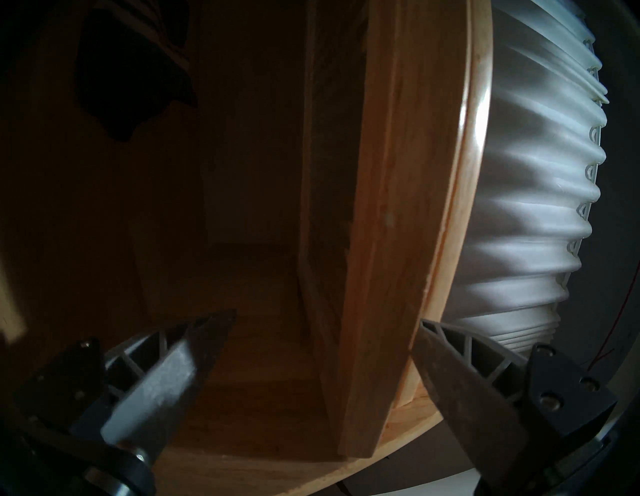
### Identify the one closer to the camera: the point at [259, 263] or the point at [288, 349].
point at [288, 349]

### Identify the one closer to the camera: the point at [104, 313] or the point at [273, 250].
point at [104, 313]

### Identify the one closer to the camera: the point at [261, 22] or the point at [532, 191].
point at [261, 22]

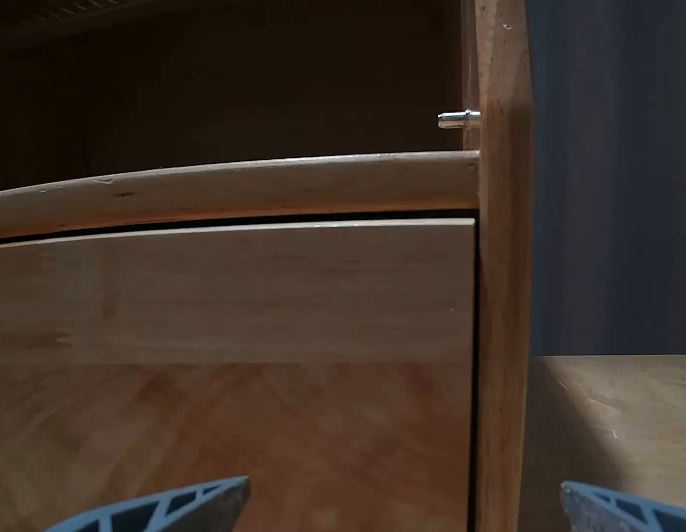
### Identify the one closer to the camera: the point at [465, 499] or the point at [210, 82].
point at [465, 499]

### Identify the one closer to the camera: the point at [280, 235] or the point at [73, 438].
point at [280, 235]

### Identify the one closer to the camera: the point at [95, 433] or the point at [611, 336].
point at [95, 433]

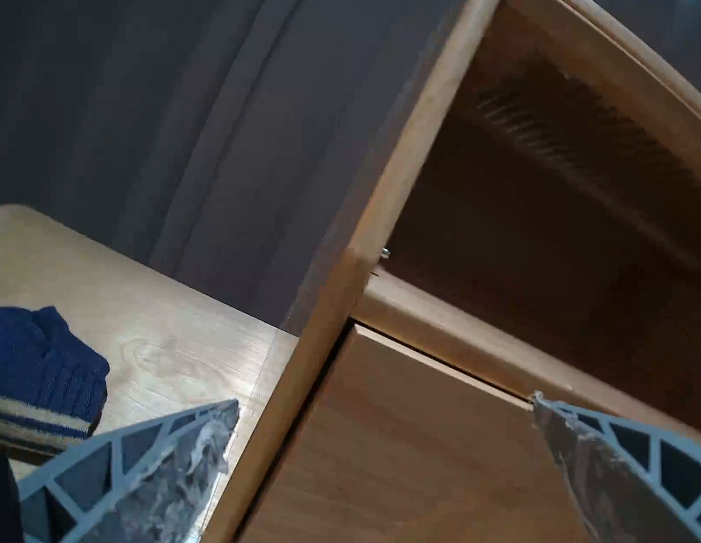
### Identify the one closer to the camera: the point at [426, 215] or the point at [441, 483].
point at [441, 483]

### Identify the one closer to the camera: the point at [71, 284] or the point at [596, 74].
point at [596, 74]

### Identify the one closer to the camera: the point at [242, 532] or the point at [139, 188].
point at [242, 532]

